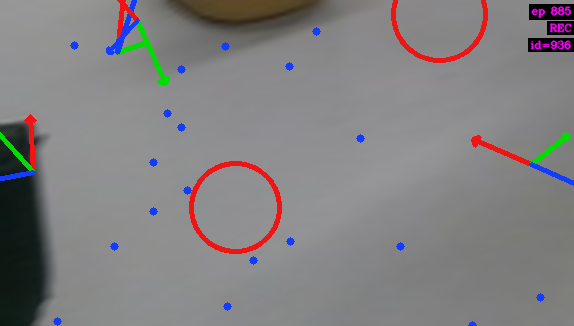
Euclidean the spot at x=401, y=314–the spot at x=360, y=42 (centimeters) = 14.2
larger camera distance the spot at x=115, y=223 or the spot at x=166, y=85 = spot at x=166, y=85
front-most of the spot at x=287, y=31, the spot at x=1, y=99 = spot at x=1, y=99
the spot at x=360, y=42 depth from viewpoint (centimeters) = 31.9
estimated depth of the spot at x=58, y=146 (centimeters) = 24.5
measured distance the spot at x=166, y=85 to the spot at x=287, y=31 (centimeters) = 6.6
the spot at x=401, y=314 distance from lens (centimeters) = 21.6
